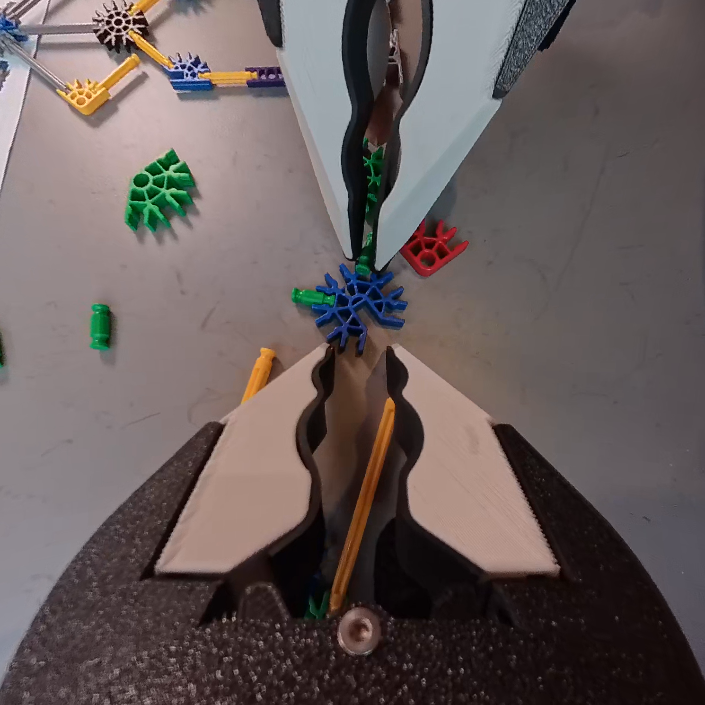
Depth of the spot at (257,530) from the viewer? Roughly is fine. The distance from the camera to the spot at (257,530) is 7 cm.
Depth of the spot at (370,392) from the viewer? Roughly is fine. The distance from the camera to the spot at (370,392) is 15 cm.
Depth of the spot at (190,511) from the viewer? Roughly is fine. The distance from the camera to the spot at (190,511) is 7 cm.
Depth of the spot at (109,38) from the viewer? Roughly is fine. The distance from the camera to the spot at (109,38) is 19 cm.
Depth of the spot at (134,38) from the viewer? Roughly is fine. The distance from the camera to the spot at (134,38) is 19 cm.
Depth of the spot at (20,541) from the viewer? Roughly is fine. The distance from the camera to the spot at (20,541) is 14 cm.
